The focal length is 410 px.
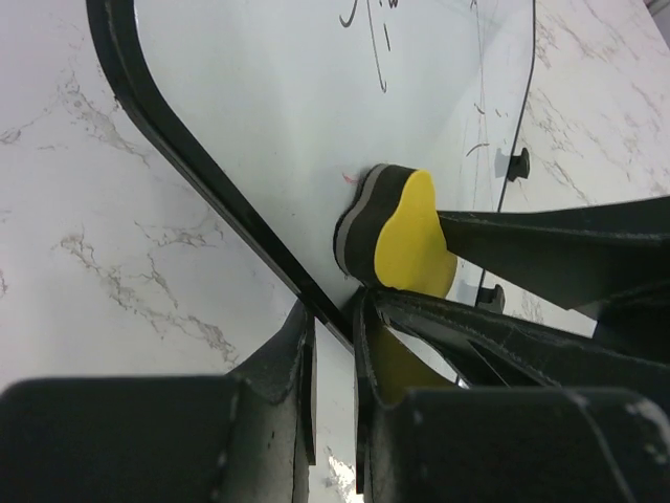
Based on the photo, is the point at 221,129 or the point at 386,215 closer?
the point at 221,129

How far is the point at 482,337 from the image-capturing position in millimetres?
113

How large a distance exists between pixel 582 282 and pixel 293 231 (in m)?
0.097

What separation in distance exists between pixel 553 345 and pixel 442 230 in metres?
0.059

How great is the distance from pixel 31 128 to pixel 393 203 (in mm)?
243

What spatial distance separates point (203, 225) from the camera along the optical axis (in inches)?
10.67

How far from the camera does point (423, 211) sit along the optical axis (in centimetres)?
13.2

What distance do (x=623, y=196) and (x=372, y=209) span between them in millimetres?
505

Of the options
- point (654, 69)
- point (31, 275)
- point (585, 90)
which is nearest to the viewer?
point (31, 275)

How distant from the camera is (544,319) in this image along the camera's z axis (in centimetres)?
37.9

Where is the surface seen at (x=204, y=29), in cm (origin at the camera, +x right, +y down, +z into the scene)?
(-2.6, -4.3, 7.8)

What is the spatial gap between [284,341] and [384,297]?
49mm

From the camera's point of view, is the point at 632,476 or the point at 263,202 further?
the point at 263,202

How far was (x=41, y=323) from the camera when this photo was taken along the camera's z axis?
0.219 meters

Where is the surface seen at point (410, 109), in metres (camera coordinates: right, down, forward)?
(0.029, -0.059, 0.167)

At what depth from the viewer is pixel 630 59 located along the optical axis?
61.5 centimetres

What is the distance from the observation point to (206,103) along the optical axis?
0.080 m

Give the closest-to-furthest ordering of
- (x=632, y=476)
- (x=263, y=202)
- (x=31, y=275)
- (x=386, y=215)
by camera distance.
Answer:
(x=632, y=476)
(x=263, y=202)
(x=386, y=215)
(x=31, y=275)

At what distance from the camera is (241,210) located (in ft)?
0.297

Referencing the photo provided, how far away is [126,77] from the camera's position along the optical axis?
0.068m

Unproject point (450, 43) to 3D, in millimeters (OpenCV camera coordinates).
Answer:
(54, -103, 201)

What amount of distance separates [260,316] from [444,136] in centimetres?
15.8

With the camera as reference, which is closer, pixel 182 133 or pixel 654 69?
pixel 182 133
